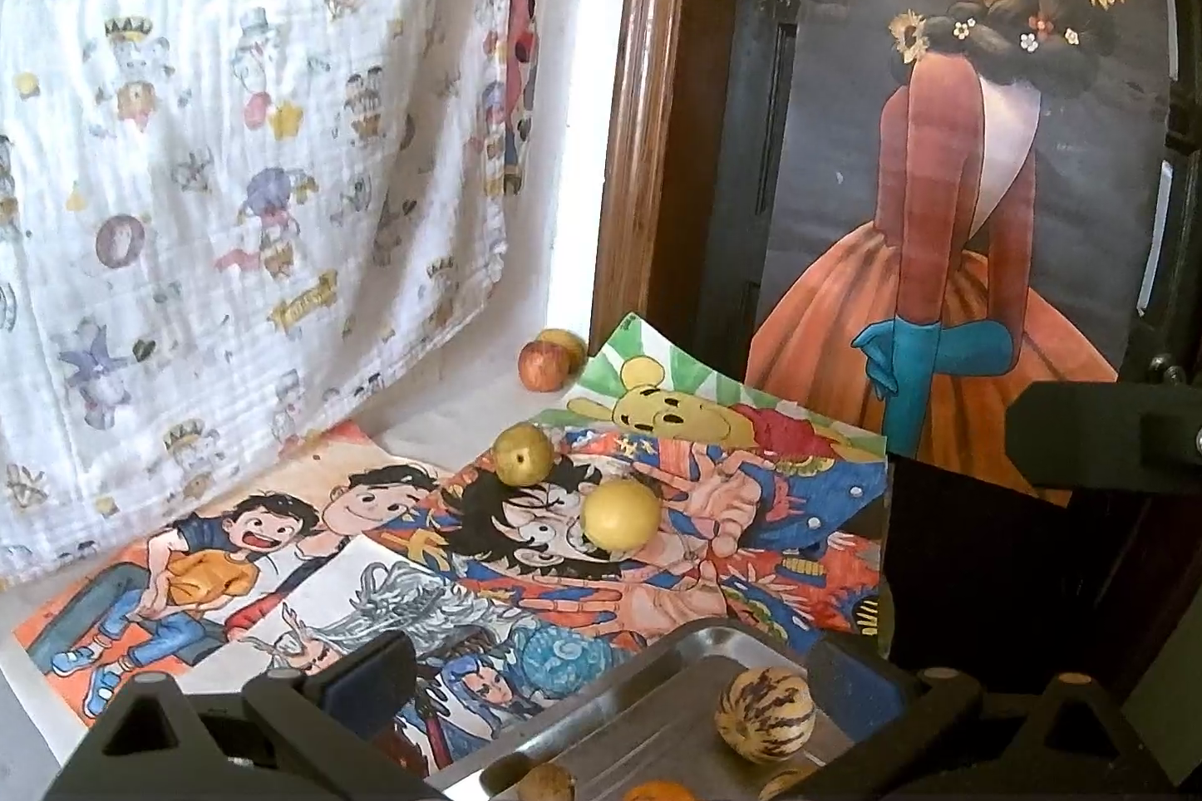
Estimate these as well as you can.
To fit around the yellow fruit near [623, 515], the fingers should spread 5.9 centimetres.
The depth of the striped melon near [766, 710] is 28.5 centimetres.
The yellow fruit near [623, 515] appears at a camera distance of 45.0 centimetres.
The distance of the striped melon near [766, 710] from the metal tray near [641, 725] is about 7.4 centimetres.
